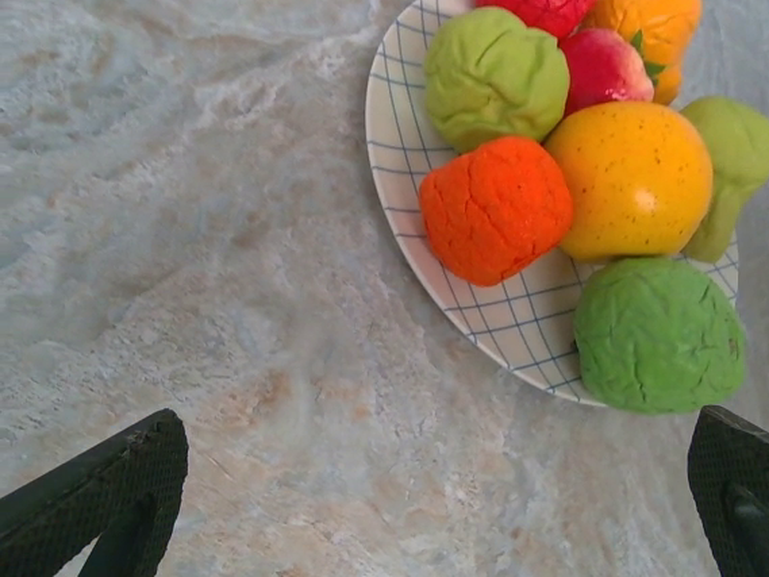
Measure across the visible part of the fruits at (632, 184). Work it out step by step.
True size ≈ 6.6 cm
Edges: (624, 102), (639, 254)
Apparent size = √((639 − 624)² + (254 − 102)²) = 153 px
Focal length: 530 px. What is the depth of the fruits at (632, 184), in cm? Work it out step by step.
Depth = focal length × true size / apparent size = 530 × 6.6 / 153 = 22.9 cm
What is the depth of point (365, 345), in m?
0.216
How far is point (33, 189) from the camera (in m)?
0.179
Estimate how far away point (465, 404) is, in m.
0.227
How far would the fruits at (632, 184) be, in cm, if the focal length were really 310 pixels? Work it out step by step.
Depth = focal length × true size / apparent size = 310 × 6.6 / 153 = 13.4 cm
